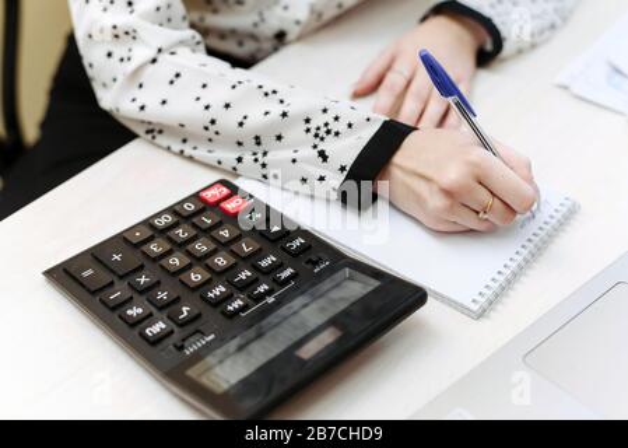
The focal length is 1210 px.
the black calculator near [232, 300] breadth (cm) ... 12.1
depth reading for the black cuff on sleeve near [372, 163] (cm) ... 74.1
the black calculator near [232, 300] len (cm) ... 20.3
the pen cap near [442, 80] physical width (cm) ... 1.1
